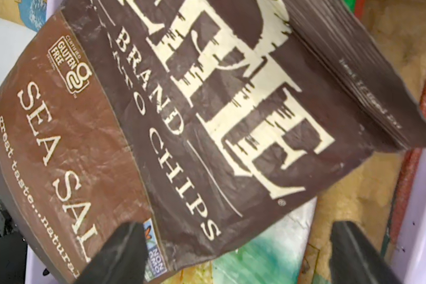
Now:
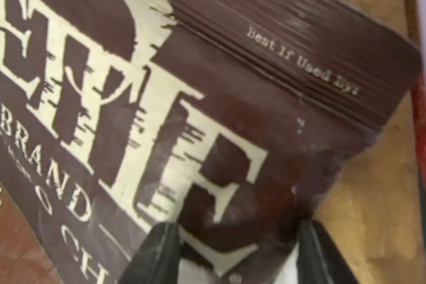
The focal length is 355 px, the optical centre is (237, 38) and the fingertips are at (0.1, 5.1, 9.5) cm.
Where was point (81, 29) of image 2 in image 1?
[217, 12]
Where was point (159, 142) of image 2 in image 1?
[257, 109]
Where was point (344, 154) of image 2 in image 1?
[379, 152]
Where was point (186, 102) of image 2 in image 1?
[287, 91]
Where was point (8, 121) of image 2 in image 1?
[125, 42]
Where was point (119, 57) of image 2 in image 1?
[244, 43]
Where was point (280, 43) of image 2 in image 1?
[359, 78]
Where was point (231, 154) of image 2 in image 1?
[308, 133]
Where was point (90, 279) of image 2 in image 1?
[165, 169]
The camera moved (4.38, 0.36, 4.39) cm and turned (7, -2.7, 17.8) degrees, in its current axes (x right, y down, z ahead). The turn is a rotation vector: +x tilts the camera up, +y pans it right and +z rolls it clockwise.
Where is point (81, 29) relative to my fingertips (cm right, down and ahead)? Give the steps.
Match in image 1: (217, 12)
Lens distortion: small
Corrected for the turn = (217, 12) rotated by (-7, 2.7, -17.8) degrees = (233, 60)
Shift in x = 233 - 81 = 152 px
Pixels from centre = 233 - 237 = -4 px
Depth = (focal length * move right - pixels from centre * move ahead) / shift = (355 * 4.38 - (-4) * 4.39) / 152 = (1554.9 - (-17.56)) / 152 = 1572.46 / 152 = 10.3 cm
Right of the camera = (x - centre x) * depth / focal length = (81 - 237) * 10.3 / 355 = -4.5 cm
Down from the camera = (y - centre y) * depth / focal length = (29 - 38) * 10.3 / 355 = -0.3 cm
Offset = (right, down, depth) - fingertips = (-4.5, -0.3, 10.3) - (0.1, 5.1, 9.5) = (-4.6, -5.4, 0.8) cm
Between the fingers? no
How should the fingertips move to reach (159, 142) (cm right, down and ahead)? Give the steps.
Match in image 1: (257, 109)
Lens distortion: small
Corrected for the turn = (257, 109) rotated by (-7, 2.7, -17.8) degrees = (303, 143)
Shift in x = 303 - 159 = 144 px
Pixels from centre = 303 - 237 = 66 px
Depth = (focal length * move right - pixels from centre * move ahead) / shift = (355 * 4.38 - 66 * 4.39) / 144 = (1554.9 - 289.74) / 144 = 1265.16 / 144 = 8.8 cm
Right of the camera: about -1.9 cm
Down from the camera: about 2.4 cm
Offset = (right, down, depth) - fingertips = (-1.9, 2.4, 8.8) - (0.1, 5.1, 9.5) = (-2.0, -2.7, -0.7) cm
Between the fingers? no
